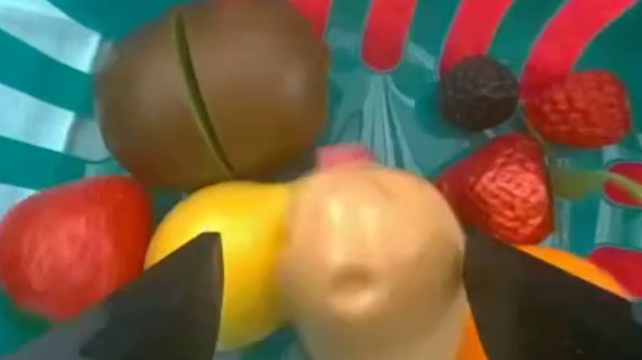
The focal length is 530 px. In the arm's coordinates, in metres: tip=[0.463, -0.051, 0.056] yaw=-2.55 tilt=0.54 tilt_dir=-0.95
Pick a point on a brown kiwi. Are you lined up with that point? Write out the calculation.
Brown kiwi: pixel (212, 89)
Spot straight below the gripper: (335, 266)
Gap right in the picture ≈ -0.028 m
Gap up in the picture ≈ 0.042 m
Picture right, in the arm's axes = (cos(yaw), sin(yaw)) = (cos(-2.55), sin(-2.55)) = (-0.830, -0.558)
Picture up, in the arm's axes = (-sin(yaw), cos(yaw)) = (0.558, -0.830)
Move = gap right · picture right + gap up · picture up = -0.028 · (-0.830, -0.558) + 0.042 · (0.558, -0.830) = (0.047, -0.019) m
Goal = tip + move = (0.463, -0.051) + (0.047, -0.019) = (0.510, -0.070) m
Distance to move = √(0.047² + (-0.019)²) = 0.051 m
Lined up (within 0.02 m)? 0.051 ≥ 0.02, so no
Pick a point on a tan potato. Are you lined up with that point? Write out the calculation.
Tan potato: pixel (375, 284)
Spot straight below the gripper: (335, 266)
Gap right in the picture ≈ 0.008 m
Gap up in the picture ≈ -0.004 m
Picture right, in the arm's axes = (cos(yaw), sin(yaw)) = (cos(-2.55), sin(-2.55)) = (-0.830, -0.558)
Picture up, in the arm's axes = (-sin(yaw), cos(yaw)) = (0.558, -0.830)
Move = gap right · picture right + gap up · picture up = 0.008 · (-0.830, -0.558) + (-0.004) · (0.558, -0.830) = (-0.009, -0.001) m
Goal = tip + move = (0.463, -0.051) + (-0.009, -0.001) = (0.454, -0.052) m
Distance to move = √((-0.009)² + (-0.001)²) = 0.009 m
Lined up (within 0.02 m)? 0.009 < 0.02, so yes
